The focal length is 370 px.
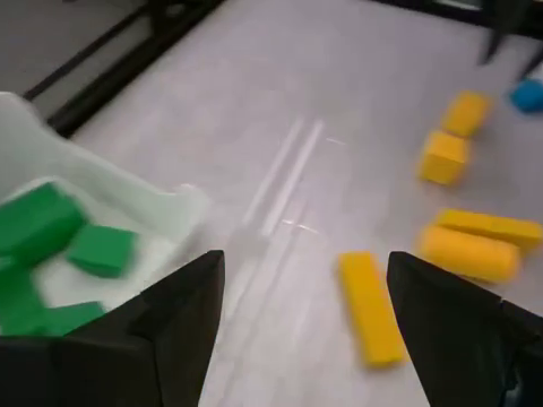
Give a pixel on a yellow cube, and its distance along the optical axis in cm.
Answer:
[444, 157], 30.7 cm

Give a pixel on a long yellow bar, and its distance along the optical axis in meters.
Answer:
(371, 305), 0.242 meters

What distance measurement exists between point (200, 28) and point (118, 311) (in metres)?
0.471

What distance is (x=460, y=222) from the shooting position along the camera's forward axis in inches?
10.70

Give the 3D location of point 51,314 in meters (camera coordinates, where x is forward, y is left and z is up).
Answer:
(0.215, 0.132, -0.067)

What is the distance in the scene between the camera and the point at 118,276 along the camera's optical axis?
0.820ft

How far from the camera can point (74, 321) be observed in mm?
211

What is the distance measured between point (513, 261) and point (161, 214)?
0.803 ft

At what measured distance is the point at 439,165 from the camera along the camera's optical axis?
1.030 feet

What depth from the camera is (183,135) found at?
0.351 m

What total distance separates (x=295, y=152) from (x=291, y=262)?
11.6 cm

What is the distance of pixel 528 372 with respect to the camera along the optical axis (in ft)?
0.180

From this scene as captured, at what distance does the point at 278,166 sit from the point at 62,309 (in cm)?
20.1

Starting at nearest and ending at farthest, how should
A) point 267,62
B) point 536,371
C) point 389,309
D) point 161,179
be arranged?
point 536,371 < point 389,309 < point 161,179 < point 267,62

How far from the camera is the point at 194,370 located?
7.9cm

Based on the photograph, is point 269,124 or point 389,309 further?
point 269,124

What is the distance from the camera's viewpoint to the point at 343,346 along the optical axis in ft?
0.787

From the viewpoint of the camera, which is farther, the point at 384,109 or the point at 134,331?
the point at 384,109

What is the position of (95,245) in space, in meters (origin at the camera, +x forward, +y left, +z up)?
(0.247, 0.120, -0.029)
